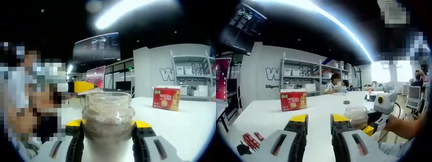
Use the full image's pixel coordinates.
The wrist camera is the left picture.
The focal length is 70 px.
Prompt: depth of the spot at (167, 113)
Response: 0.330 m

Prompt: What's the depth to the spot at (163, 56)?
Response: 1.959 m

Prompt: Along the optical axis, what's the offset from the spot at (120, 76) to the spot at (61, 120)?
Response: -4.008 m

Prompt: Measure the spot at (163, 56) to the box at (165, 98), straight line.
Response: 2.611 m

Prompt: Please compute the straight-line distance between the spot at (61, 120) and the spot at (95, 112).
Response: 0.351 m

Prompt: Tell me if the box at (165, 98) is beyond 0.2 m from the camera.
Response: Yes

